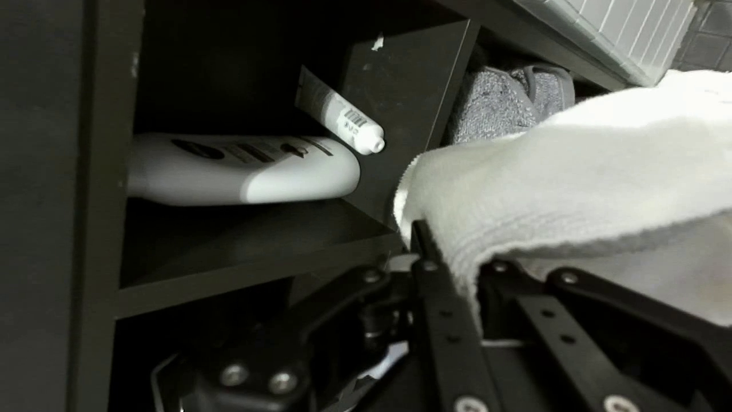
From the image, the width of the white tube at (318, 100) is estimated at 31 millimeters.
From the white tube at (318, 100) to the white cloth at (593, 193) it is 312 millimeters.
Along the camera's viewing axis, the white tube at (318, 100) is 409 millimeters out.
